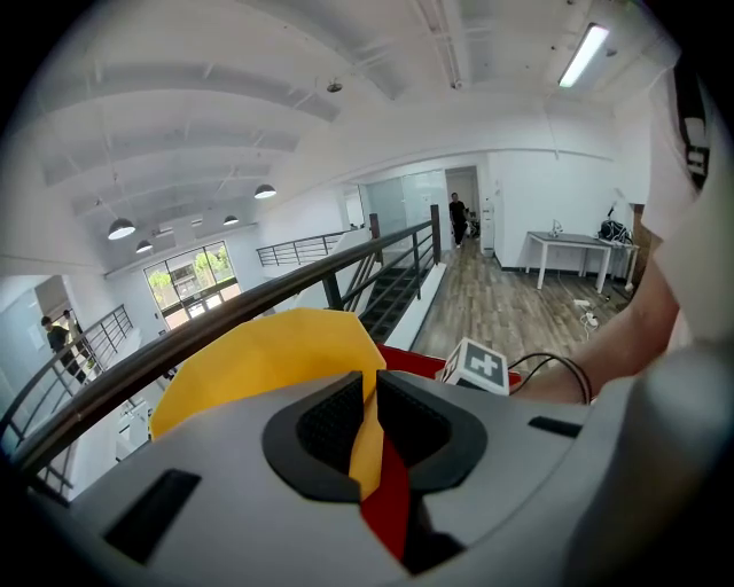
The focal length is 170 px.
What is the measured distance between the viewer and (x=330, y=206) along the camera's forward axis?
13.293 feet

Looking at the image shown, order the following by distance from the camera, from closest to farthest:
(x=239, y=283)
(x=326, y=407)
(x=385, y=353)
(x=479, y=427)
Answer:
(x=479, y=427), (x=326, y=407), (x=385, y=353), (x=239, y=283)

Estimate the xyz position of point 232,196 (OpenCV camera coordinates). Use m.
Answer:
(-4.065, -2.771, 4.059)

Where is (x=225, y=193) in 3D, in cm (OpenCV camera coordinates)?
(-399.2, -268.6, 368.2)

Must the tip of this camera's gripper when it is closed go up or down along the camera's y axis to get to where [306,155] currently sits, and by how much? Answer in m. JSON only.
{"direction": "up", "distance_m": 3.192}

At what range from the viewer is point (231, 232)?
4.841 metres

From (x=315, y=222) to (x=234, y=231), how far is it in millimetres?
3223

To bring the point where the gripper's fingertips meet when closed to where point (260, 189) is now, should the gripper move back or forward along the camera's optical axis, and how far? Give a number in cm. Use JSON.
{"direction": "forward", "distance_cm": 284.7}

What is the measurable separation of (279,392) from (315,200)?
4816mm

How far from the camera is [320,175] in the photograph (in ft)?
11.802

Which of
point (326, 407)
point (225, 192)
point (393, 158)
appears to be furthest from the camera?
point (225, 192)

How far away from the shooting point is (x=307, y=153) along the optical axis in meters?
3.316

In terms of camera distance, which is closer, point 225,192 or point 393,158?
point 393,158

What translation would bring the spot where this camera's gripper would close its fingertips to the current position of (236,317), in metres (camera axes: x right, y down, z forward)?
(-0.386, 0.030, 0.319)

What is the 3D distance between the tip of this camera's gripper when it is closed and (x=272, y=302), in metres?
0.530

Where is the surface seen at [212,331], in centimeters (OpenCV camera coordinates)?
(-42.1, 11.9, 37.1)

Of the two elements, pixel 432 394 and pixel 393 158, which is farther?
pixel 393 158

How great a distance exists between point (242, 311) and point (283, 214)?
5200mm

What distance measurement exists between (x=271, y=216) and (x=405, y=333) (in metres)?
5.379

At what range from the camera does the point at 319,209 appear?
418.9 cm

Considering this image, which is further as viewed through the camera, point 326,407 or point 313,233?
point 313,233

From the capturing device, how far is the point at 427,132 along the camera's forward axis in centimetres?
245.8

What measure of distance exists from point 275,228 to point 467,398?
6049 millimetres

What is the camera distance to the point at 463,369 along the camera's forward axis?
0.167 meters

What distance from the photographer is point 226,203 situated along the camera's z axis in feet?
13.948

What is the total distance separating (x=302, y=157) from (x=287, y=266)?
131.77 inches

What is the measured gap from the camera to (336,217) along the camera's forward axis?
4.142 metres
